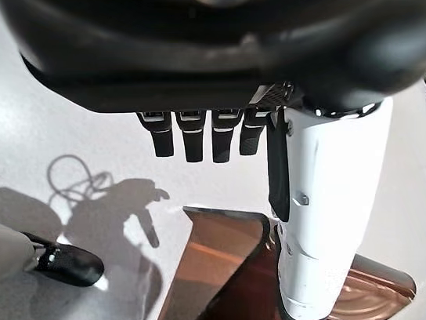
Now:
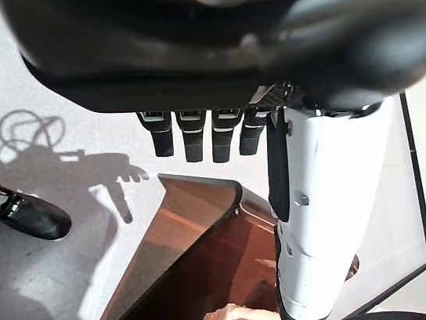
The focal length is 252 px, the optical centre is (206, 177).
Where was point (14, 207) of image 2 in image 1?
[51, 257]
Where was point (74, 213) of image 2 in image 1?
[105, 256]
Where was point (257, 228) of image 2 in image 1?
hidden
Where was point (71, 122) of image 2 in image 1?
[97, 169]
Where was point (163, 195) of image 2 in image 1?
[190, 228]
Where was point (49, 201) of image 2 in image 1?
[82, 248]
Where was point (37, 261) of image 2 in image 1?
[75, 309]
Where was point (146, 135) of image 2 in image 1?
[167, 171]
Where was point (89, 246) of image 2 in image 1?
[123, 289]
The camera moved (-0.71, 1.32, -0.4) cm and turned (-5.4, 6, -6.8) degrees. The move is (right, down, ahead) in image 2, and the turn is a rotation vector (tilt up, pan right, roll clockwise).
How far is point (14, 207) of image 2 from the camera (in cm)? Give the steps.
Same point in image 1: (51, 257)
Lens distortion: small
Without the rotation = (51, 257) rotated by (5.4, -6, 6.8) degrees = (8, 215)
Shift in y = 215 - 207 = 8 px, too small to triangulate
Estimated depth: about 41.2 cm
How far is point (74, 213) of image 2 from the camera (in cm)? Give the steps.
Same point in image 1: (105, 256)
Lens distortion: small
Without the rotation = (105, 256) rotated by (5.4, -6, 6.8) degrees = (68, 220)
Shift in y = 220 - 213 = 7 px, too small to triangulate
Estimated depth: about 51.2 cm
